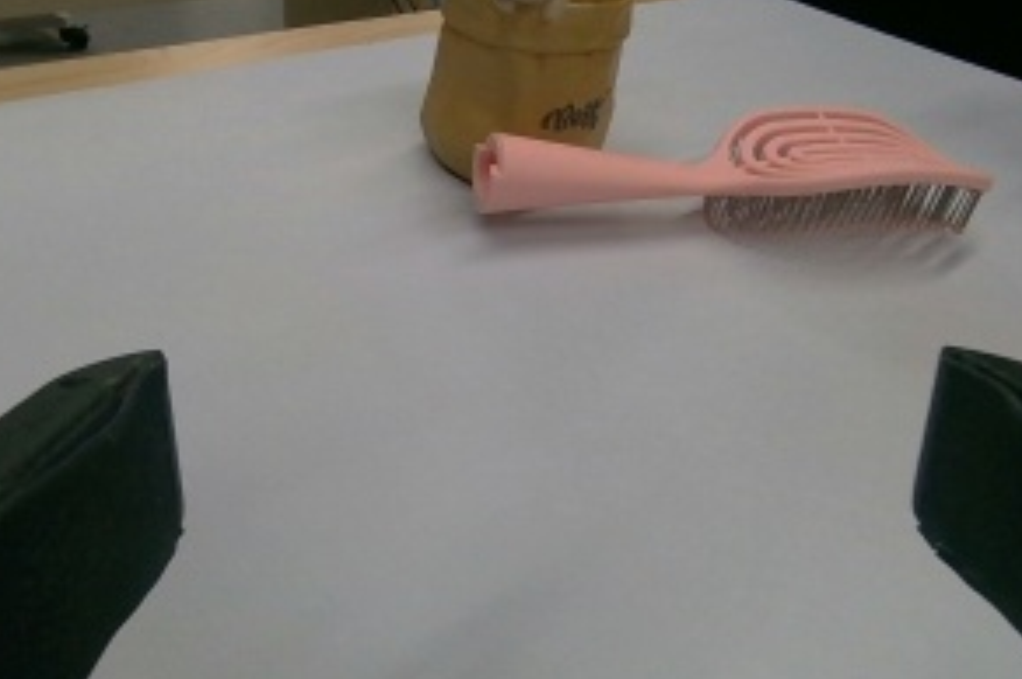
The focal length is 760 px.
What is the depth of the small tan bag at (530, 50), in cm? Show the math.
Real size ≈ 7.5 cm
Opposite edges: (439, 33), (618, 67)
Size in pixels = √((618 - 439)² + (67 - 33)²) = 182 px
Distance = focal length · real size / size in pixels = 760 · 7.5 / 182 = 31.3 cm
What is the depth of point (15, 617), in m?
0.060
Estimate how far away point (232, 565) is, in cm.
17.6
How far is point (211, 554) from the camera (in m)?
0.178
